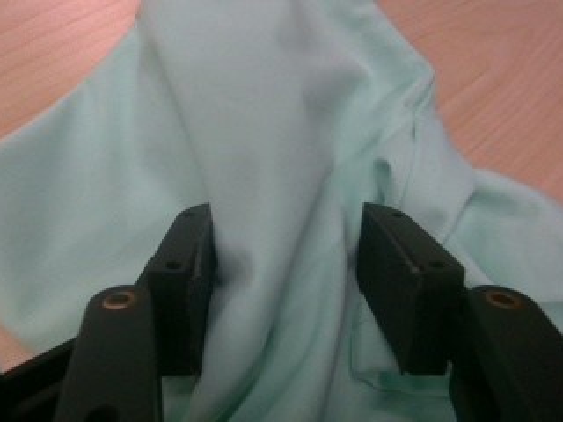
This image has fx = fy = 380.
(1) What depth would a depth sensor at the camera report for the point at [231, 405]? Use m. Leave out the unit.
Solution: 0.079
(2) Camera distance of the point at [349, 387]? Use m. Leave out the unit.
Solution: 0.086
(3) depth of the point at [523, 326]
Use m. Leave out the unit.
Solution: 0.063
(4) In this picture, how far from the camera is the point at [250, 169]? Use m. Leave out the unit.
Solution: 0.096
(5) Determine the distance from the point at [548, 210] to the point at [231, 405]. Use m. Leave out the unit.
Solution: 0.094
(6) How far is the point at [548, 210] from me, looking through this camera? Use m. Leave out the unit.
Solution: 0.105
